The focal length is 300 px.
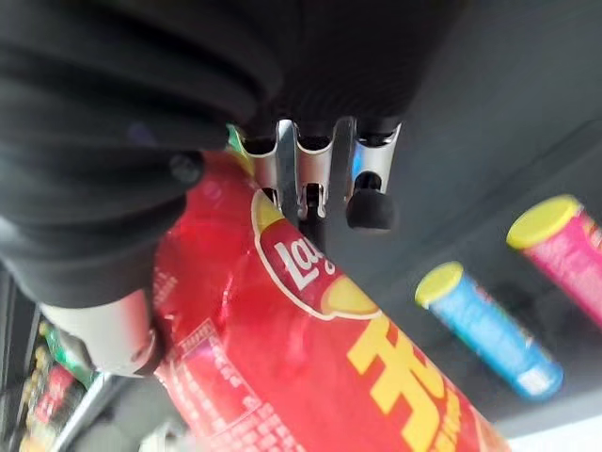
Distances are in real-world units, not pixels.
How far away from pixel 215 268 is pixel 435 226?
1.850 ft

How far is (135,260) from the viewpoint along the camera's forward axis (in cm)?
6.7

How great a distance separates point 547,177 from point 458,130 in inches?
6.12

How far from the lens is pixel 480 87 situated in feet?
1.493

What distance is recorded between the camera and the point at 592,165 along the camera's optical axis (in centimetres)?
44.1

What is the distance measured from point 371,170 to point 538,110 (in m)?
0.502

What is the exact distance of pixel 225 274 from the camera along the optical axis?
3.85 inches

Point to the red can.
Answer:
(320, 377)

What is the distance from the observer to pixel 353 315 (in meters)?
0.094

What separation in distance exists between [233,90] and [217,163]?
50 millimetres

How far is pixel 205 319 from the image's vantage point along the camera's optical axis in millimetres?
96

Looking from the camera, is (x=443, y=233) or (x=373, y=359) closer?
(x=373, y=359)

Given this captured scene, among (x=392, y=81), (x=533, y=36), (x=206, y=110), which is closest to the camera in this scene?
(x=206, y=110)

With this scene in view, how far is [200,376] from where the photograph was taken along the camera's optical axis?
9.2 cm

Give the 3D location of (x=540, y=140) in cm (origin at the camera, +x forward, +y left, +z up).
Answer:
(45.7, -39.3, 15.5)

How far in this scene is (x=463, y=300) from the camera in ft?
1.177

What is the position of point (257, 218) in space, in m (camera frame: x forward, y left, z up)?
(0.103, 0.010, 0.008)

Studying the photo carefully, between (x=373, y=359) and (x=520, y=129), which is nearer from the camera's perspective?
(x=373, y=359)
